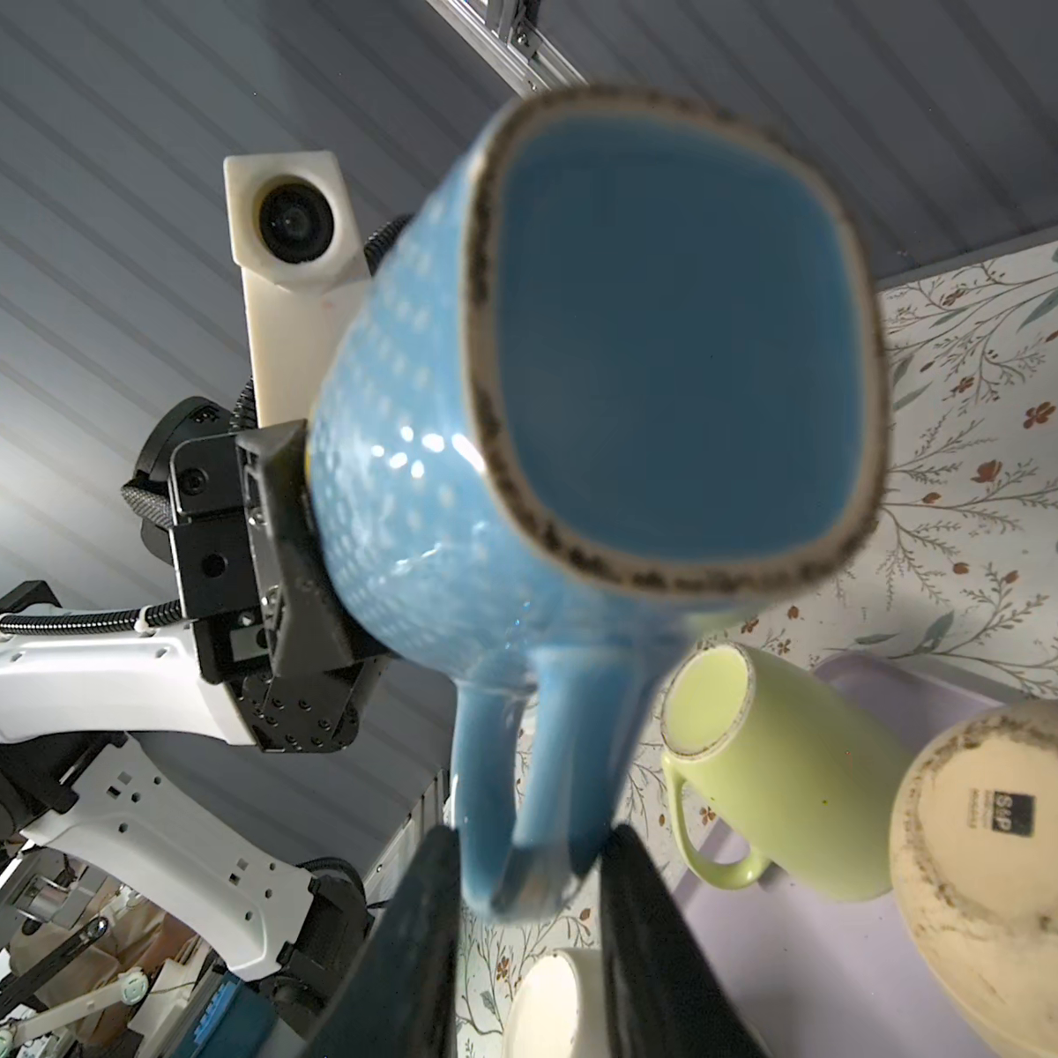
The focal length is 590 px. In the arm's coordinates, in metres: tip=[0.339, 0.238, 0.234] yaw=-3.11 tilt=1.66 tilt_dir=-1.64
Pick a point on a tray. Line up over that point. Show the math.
Tray: pixel (829, 982)
Going straight down, the gripper lands at: (524, 854)
Offset right in the picture ≈ -0.054 m (as if seen from straight overhead; perspective puts the point's pixel right of the landing spot)
Offset up in the picture ≈ 0.109 m (as if seen from straight overhead; perspective puts the point's pixel below the landing spot)
Picture right, in the arm's axes = (cos(yaw), sin(yaw)) = (cos(-3.11), sin(-3.11)) = (-1.000, -0.032)
Picture up, in the arm's axes = (-sin(yaw), cos(yaw)) = (0.032, -1.000)
Move = offset right · picture right + offset up · picture up = -0.054 · (-1.000, -0.032) + 0.109 · (0.032, -1.000) = (0.057, -0.107) m
New position = tip + move = (0.339, 0.238) + (0.057, -0.107) = (0.396, 0.131) m
Length of the move = √(0.057² + (-0.107)²) = 0.121 m
Lined up already (within 0.02 m)? 0.121 ≥ 0.02, so no
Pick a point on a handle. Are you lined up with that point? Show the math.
Handle: pixel (729, 875)
Going straight down, the gripper lands at: (524, 854)
Offset right in the picture ≈ -0.072 m (as if seen from straight overhead; perspective puts the point's pixel right of the landing spot)
Offset up in the picture ≈ 0.160 m (as if seen from straight overhead; perspective puts the point's pixel below the landing spot)
Picture right, in the arm's axes = (cos(yaw), sin(yaw)) = (cos(-3.11), sin(-3.11)) = (-1.000, -0.032)
Picture up, in the arm's axes = (-sin(yaw), cos(yaw)) = (0.032, -1.000)
Move = offset right · picture right + offset up · picture up = -0.072 · (-1.000, -0.032) + 0.160 · (0.032, -1.000) = (0.077, -0.158) m
New position = tip + move = (0.339, 0.238) + (0.077, -0.158) = (0.416, 0.080) m
Length of the move = √(0.077² + (-0.158)²) = 0.176 m
Lined up (within 0.02 m)? 0.176 ≥ 0.02, so no
